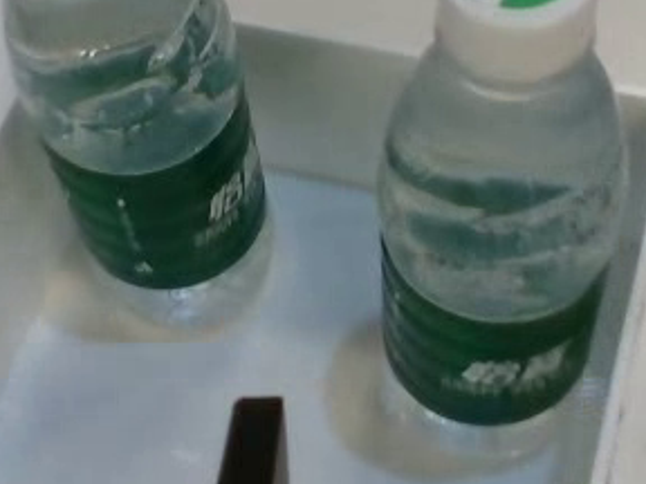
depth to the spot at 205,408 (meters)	0.435
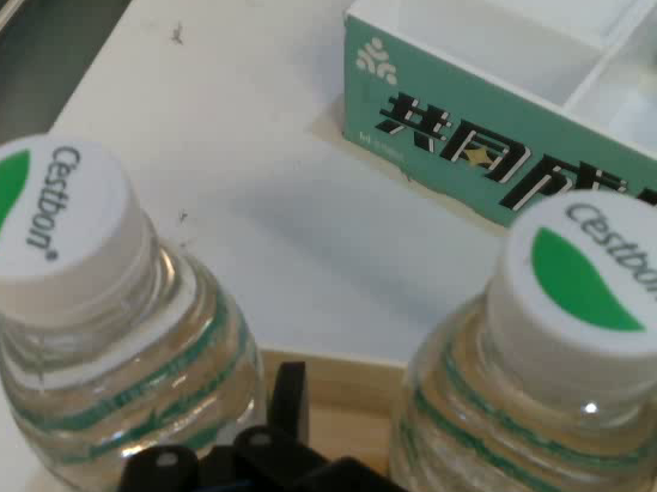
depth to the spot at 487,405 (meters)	0.134
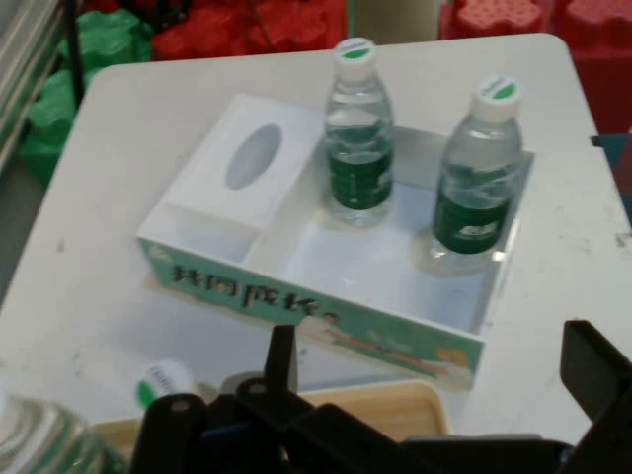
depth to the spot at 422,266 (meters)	0.557
